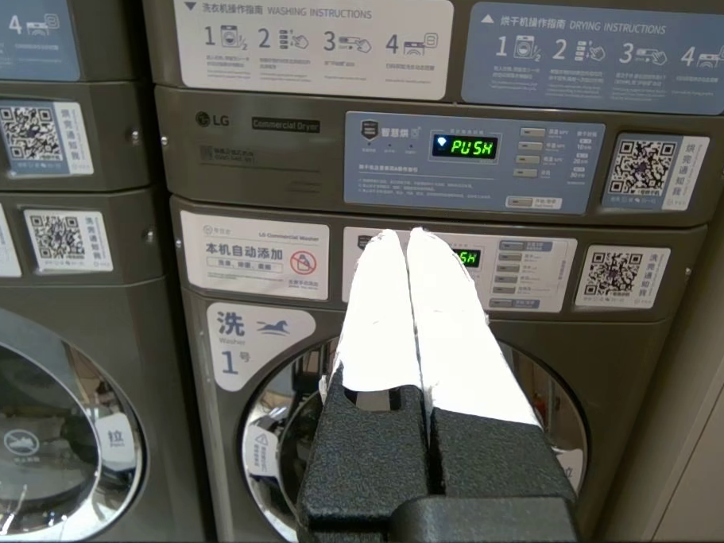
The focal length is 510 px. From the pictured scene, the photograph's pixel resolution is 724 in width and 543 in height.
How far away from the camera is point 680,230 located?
62.0 cm

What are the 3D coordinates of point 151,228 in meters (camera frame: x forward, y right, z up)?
(0.695, -0.283, 0.057)

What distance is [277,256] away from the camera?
0.648 meters

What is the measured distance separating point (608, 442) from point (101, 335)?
0.775 metres

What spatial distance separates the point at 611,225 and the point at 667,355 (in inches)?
11.51

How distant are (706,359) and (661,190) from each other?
0.956ft

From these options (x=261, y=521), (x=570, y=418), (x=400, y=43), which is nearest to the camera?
(x=400, y=43)

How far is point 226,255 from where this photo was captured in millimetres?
657

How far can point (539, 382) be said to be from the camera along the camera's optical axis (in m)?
0.730

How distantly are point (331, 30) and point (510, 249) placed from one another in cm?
31.7

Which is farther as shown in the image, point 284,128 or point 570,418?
point 570,418

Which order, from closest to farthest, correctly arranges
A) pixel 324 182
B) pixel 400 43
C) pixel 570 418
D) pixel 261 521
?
pixel 400 43, pixel 324 182, pixel 570 418, pixel 261 521

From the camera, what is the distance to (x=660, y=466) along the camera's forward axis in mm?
822

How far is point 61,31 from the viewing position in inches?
21.95

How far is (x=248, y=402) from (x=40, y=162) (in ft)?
1.372

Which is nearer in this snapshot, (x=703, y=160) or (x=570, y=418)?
(x=703, y=160)

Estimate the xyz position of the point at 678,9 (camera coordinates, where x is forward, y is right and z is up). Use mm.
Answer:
(503, 309, 256)

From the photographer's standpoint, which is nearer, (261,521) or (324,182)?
(324,182)

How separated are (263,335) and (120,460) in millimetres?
377

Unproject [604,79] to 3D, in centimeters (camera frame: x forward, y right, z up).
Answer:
(53.1, 24.9, 19.8)

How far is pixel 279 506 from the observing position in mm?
857

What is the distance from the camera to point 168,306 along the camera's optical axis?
2.492 ft

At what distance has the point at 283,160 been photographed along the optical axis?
1.933ft
